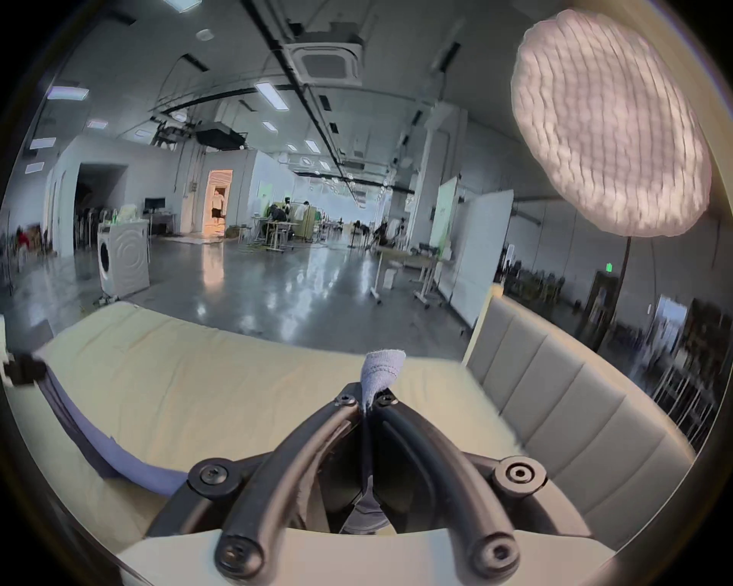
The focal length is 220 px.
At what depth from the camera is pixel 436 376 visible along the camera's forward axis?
781mm

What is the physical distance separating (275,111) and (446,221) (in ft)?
20.382

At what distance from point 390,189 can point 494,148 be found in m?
3.940

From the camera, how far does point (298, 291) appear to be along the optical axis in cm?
287.1

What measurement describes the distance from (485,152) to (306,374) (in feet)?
25.955

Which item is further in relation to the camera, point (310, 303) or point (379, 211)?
point (379, 211)

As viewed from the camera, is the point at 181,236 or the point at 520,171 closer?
the point at 181,236

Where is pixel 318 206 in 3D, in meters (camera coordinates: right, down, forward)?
(-1.616, -2.936, 6.836)

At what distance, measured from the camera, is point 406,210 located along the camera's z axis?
692.1 centimetres

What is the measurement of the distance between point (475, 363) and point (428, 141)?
20.504 feet

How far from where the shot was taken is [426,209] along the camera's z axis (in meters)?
5.390

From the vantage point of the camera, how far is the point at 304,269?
398.8 centimetres

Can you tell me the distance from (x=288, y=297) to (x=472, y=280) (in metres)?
2.411

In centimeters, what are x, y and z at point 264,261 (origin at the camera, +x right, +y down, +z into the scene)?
(-206.0, -63.0, 404.1)

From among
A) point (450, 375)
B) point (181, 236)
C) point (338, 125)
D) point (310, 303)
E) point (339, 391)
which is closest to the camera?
point (339, 391)

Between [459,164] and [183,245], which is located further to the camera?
[459,164]

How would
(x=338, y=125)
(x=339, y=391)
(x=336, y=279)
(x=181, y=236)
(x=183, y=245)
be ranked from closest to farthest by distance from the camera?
(x=339, y=391), (x=336, y=279), (x=183, y=245), (x=181, y=236), (x=338, y=125)

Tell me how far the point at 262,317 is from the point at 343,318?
2.760 feet

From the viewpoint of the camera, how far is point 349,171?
7086mm

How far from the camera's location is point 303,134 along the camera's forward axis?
584.7 centimetres

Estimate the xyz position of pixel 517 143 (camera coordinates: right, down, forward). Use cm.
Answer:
(509.2, -508.2, 498.9)

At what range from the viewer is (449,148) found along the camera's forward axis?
4856mm

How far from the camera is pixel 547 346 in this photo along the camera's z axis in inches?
18.27
